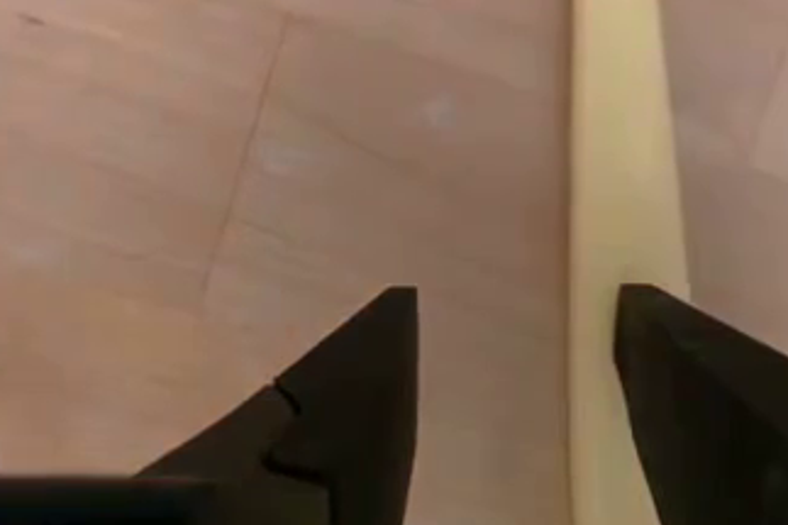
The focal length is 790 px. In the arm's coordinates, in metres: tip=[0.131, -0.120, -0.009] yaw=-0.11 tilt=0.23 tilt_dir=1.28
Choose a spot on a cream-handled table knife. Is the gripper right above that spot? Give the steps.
Cream-handled table knife: pixel (623, 103)
Where the gripper would land: (495, 267)
Offset right in the image ≈ 0.018 m
Offset up in the image ≈ 0.028 m
Image right, in the arm's axes = (cos(yaw), sin(yaw)) = (cos(-0.11), sin(-0.11)) = (0.994, -0.110)
Image up, in the arm's axes = (-sin(yaw), cos(yaw)) = (0.110, 0.994)
Move = offset right × image right + offset up × image up = 0.018 × (0.994, -0.110) + 0.028 × (0.110, 0.994) = (0.021, 0.026) m
New position = tip + move = (0.131, -0.120) + (0.021, 0.026) = (0.152, -0.094) m
Distance to move = √(0.021² + 0.026²) = 0.033 m
Lined up (within 0.02 m)? 0.033 ≥ 0.02, so no
